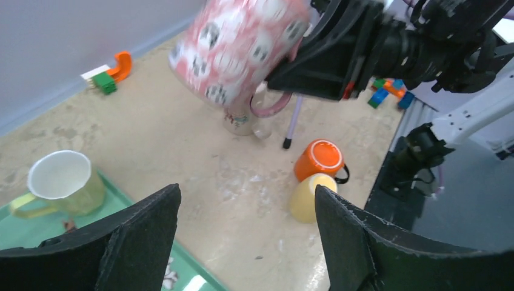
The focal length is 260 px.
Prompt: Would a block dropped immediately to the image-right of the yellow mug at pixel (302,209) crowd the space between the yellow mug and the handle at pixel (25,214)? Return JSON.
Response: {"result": "no"}

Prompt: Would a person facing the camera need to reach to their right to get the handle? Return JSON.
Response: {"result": "yes"}

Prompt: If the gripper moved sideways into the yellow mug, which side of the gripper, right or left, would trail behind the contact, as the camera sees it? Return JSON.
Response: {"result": "left"}

